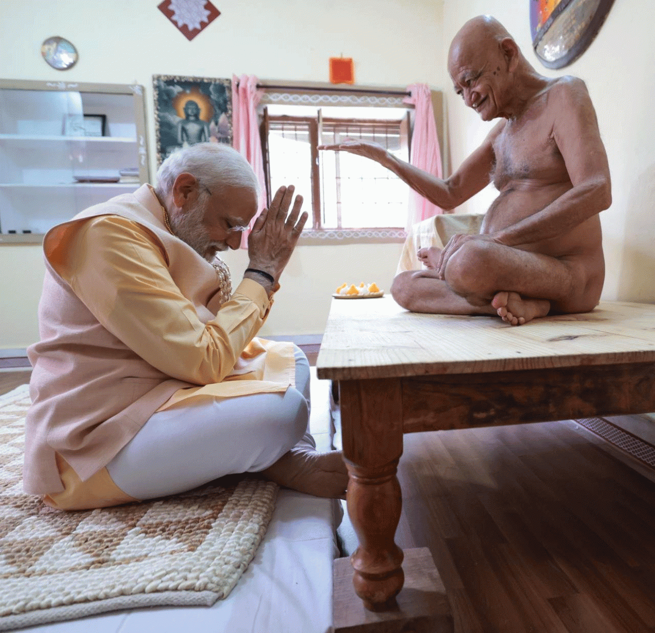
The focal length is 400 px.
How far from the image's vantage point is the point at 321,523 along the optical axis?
2.58ft

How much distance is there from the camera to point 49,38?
3.21m

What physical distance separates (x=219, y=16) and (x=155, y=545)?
13.1 feet

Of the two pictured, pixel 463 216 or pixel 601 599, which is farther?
pixel 463 216

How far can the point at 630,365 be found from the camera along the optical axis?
1.99ft

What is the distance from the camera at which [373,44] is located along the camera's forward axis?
347 centimetres

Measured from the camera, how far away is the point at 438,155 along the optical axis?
3494 millimetres

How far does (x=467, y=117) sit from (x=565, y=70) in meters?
1.48

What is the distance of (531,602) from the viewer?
69 cm

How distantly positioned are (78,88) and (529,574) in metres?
4.15

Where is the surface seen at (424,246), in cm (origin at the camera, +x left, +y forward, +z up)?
(-58, 240, 42)

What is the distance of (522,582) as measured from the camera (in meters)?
0.73

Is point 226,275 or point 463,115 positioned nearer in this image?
point 226,275

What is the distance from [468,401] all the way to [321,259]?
310 cm

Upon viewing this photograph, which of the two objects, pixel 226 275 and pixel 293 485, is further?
pixel 226 275

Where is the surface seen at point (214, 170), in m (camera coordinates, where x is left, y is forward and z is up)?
(0.27, 0.95, 0.35)

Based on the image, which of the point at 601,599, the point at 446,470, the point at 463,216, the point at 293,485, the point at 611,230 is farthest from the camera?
the point at 463,216

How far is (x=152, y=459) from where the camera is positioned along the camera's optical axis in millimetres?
762

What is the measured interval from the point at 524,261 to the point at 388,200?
10.6 ft

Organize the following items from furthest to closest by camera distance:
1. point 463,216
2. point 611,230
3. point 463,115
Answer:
point 463,115, point 463,216, point 611,230

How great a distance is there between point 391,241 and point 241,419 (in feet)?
10.2

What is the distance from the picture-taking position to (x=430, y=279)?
1.11m

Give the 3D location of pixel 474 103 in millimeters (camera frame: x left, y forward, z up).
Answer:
(-384, 1040, 555)
